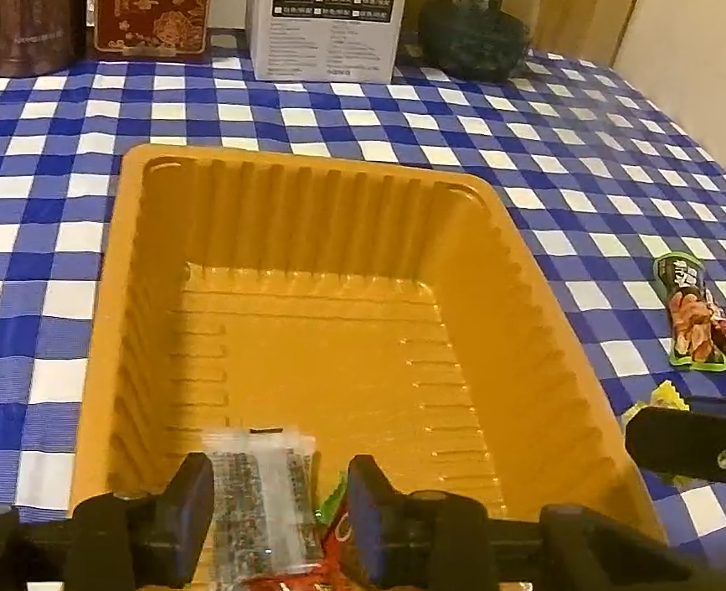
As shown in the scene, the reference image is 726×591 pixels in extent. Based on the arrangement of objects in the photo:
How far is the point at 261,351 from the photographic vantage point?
1.063 feet

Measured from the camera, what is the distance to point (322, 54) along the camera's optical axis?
0.559 m

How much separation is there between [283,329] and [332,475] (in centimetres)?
9.3

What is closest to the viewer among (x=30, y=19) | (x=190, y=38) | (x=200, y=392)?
(x=200, y=392)

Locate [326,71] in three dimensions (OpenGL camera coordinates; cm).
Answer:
(-3.1, 21.5, -57.3)

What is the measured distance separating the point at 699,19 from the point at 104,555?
0.847 meters

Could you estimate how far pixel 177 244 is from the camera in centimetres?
34.2

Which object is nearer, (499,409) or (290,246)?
(499,409)

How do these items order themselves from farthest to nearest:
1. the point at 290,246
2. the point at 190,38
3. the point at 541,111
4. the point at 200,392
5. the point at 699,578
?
1. the point at 541,111
2. the point at 190,38
3. the point at 290,246
4. the point at 200,392
5. the point at 699,578

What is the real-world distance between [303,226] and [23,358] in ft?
0.568

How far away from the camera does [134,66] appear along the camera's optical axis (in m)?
0.535

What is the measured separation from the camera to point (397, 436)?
11.96 inches

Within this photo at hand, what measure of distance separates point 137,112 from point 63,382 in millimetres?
282

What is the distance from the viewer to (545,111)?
63.9cm

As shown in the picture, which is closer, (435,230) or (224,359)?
(224,359)

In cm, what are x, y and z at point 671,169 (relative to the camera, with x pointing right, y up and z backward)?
(33.9, 13.7, -61.4)

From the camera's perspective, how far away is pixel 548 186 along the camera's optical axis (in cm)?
51.7

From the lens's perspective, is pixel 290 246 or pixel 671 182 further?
pixel 671 182

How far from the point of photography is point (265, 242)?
36.0cm

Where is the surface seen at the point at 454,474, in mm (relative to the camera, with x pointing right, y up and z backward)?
(46, -87, -294)

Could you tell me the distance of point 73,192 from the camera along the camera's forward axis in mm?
383

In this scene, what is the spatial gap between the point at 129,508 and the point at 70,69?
540 mm
